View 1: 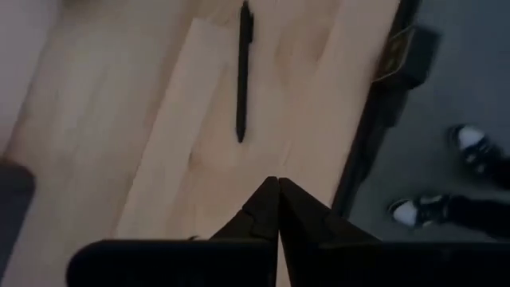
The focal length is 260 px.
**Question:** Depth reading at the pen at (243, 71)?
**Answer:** about 0.265 m

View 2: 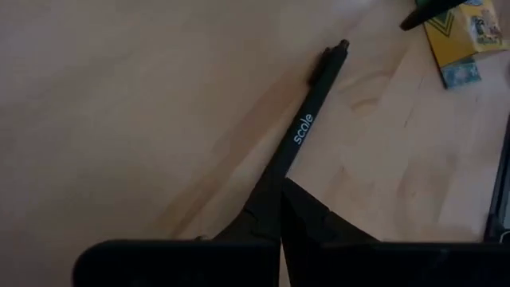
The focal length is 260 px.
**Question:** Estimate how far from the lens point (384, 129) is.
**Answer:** about 0.175 m

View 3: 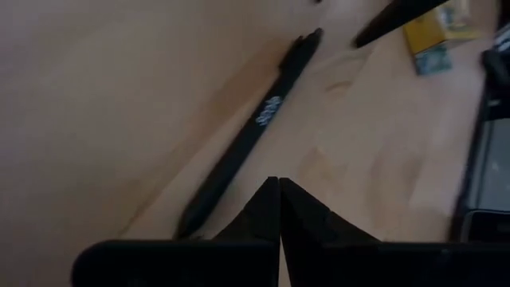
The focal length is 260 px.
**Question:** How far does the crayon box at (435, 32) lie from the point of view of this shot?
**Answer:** about 0.211 m

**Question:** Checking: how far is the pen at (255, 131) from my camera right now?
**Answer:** about 0.132 m

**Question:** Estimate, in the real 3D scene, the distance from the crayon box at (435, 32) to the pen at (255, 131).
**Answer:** about 0.188 m

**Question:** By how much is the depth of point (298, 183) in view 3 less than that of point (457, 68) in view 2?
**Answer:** 0.086 m

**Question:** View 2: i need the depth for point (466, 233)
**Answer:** about 0.201 m

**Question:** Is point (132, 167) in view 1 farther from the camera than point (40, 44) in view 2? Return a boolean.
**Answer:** true

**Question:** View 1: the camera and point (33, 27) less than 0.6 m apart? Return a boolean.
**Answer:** true

